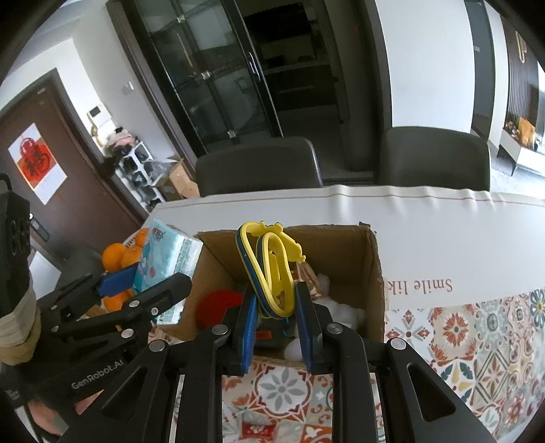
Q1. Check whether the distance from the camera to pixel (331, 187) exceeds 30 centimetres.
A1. yes

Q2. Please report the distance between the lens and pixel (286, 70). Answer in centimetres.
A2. 224.8 centimetres

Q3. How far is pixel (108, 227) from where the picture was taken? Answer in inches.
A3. 59.8 inches

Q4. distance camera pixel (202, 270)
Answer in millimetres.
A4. 288 millimetres

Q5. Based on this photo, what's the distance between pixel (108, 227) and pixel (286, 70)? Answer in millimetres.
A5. 2885 millimetres

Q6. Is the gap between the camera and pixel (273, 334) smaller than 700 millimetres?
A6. yes

